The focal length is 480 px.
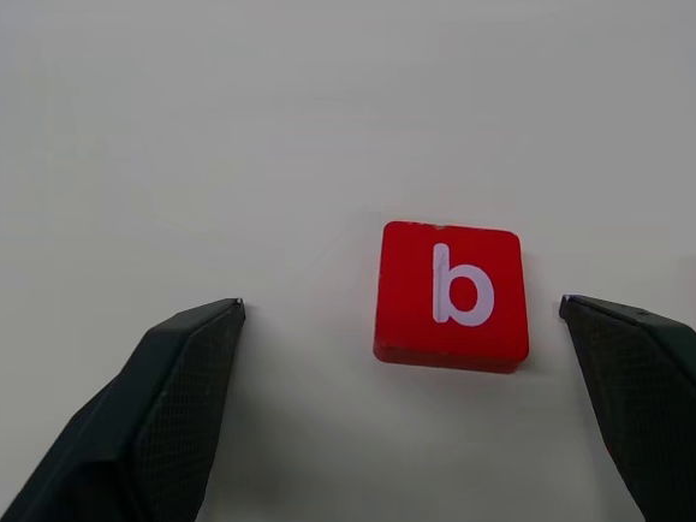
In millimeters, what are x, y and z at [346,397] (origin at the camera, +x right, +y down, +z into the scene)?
(0, 28, 97)

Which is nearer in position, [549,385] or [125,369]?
[125,369]

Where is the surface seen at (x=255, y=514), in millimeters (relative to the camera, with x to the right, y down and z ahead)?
(-17, 45, 84)

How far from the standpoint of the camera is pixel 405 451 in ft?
0.301

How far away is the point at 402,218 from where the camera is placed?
118mm

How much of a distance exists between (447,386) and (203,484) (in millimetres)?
51

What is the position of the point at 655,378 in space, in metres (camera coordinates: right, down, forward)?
(0.047, 0.018, 0.070)

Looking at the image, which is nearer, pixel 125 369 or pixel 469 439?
pixel 125 369

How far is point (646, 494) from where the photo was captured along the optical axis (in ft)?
0.237

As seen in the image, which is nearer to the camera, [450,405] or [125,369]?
[125,369]

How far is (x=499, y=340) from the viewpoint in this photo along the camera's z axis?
0.091m

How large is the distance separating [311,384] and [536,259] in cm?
6.1

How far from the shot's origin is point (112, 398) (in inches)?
2.49

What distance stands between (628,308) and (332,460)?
62 mm

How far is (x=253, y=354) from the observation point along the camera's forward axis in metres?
0.100

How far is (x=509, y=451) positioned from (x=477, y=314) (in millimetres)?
28

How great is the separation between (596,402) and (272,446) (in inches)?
2.42

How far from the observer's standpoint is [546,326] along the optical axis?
106 millimetres

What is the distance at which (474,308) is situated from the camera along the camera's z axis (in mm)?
94

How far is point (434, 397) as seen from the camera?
97 millimetres

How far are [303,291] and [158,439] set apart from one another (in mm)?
50
